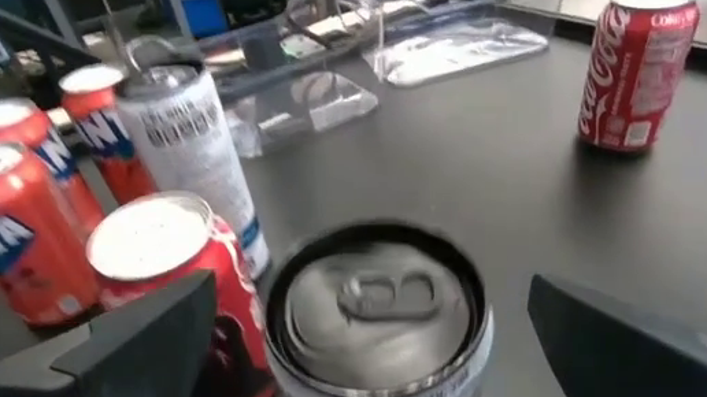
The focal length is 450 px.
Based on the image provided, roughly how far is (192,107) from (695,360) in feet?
0.78

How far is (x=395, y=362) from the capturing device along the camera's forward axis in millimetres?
94

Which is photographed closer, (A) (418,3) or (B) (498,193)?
(B) (498,193)

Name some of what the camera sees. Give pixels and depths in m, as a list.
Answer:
- upright silver can (376, 330): 0.101 m

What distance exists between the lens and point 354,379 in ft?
0.30

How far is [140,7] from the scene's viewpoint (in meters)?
3.10

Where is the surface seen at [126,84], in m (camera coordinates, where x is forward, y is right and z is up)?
(0.250, -0.130, 0.066)

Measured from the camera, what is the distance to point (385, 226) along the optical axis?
0.13 meters

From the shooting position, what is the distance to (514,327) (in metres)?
0.28

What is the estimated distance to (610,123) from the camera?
1.271 feet

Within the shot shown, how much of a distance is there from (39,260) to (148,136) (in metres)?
0.13

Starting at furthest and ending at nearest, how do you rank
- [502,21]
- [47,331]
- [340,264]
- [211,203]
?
[502,21], [47,331], [211,203], [340,264]

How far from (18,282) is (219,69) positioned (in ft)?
1.34

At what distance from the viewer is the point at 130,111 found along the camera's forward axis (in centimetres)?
23.6

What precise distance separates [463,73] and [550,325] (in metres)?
0.52

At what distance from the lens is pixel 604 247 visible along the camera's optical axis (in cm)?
32.0

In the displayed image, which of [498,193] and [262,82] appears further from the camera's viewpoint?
[262,82]

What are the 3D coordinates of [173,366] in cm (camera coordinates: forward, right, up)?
(8.1, -3.4, -3.2)
